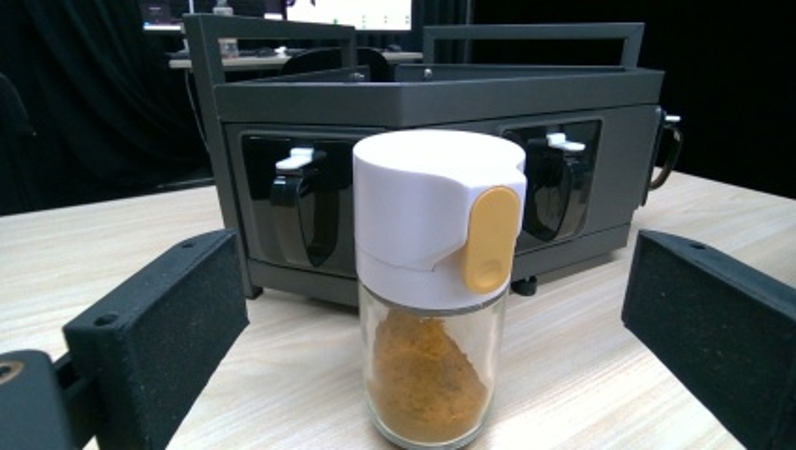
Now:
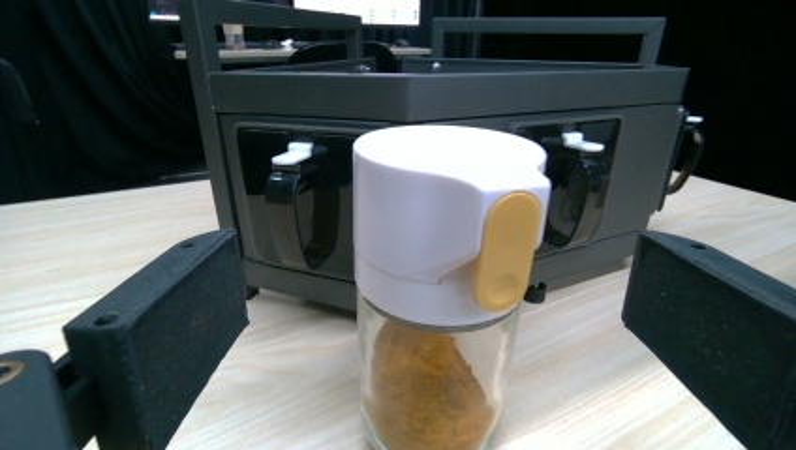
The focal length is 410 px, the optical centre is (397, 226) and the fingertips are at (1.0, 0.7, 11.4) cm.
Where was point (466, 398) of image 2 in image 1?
[461, 380]
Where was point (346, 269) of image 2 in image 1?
[347, 265]
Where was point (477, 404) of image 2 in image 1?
[471, 384]
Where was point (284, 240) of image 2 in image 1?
[288, 241]
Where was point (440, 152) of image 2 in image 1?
[431, 154]
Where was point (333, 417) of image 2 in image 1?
[338, 403]
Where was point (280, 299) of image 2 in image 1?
[285, 297]
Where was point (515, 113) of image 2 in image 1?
[502, 116]
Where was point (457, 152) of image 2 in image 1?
[448, 153]
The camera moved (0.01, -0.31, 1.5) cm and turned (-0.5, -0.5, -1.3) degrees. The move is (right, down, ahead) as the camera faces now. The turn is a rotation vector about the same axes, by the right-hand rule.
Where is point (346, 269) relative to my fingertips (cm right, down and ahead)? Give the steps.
In image 1: (347, 265)
Lens distortion: small
Corrected for the turn = (347, 265) rotated by (0.5, 0.5, 1.3) degrees = (350, 260)
Shift in y = 260 − 269 = -9 px, too small to triangulate
Depth ≈ 24.2 cm
Right of the camera = (x − centre x) × depth ÷ focal length = (346 − 397) × 24.2 ÷ 410 = -3.0 cm
Down from the camera = (y − centre y) × depth ÷ focal length = (269 − 226) × 24.2 ÷ 410 = 2.5 cm
Offset = (right, down, depth) − fingertips = (-3.0, 2.5, 24.2) − (1.0, 0.7, 11.4) = (-4.0, 1.8, 12.8) cm
Would closing now pinch that exact spot? no
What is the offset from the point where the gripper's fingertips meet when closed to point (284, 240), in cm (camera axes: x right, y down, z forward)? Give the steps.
In image 1: (288, 241)
Lens distortion: small
Corrected for the turn = (288, 241) rotated by (0.5, 0.5, 1.3) degrees = (292, 235)
Shift in x = 292 − 284 = 8 px, too small to triangulate
Depth ≈ 21.8 cm
Right of the camera = (x − centre x) × depth ÷ focal length = (284 − 397) × 21.8 ÷ 410 = -6.0 cm
Down from the camera = (y − centre y) × depth ÷ focal length = (240 − 226) × 21.8 ÷ 410 = 0.7 cm
Offset = (right, down, depth) − fingertips = (-6.0, 0.7, 21.8) − (1.0, 0.7, 11.4) = (-7.0, 0.0, 10.4) cm
Would closing now pinch that exact spot? no
